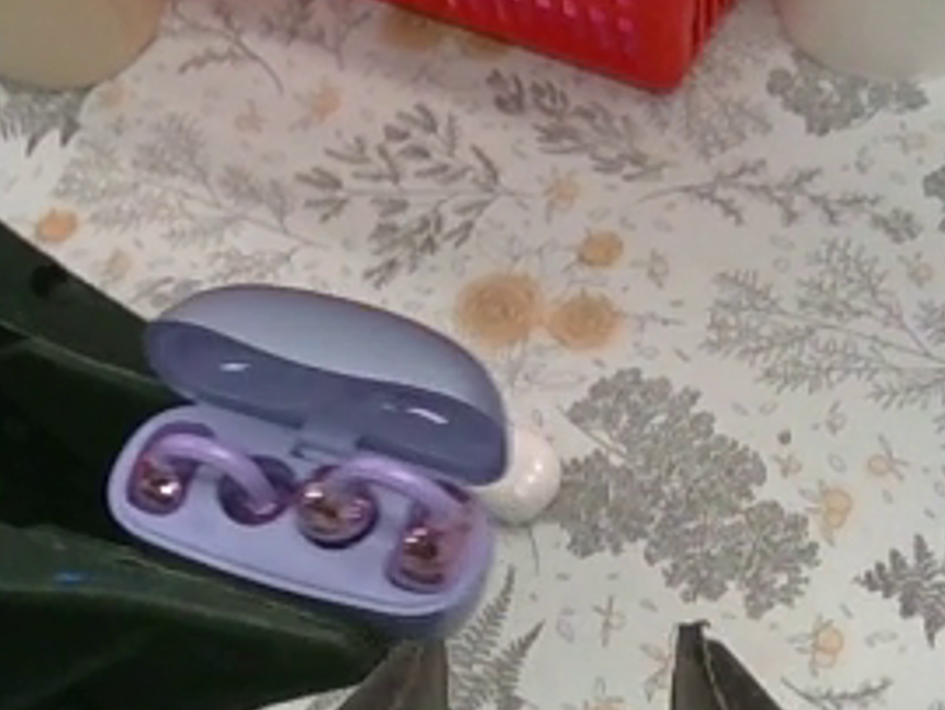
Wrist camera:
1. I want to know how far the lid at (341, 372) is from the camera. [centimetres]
Around 21.0 cm.
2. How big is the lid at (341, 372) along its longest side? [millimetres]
Roughly 57 mm at its longest.
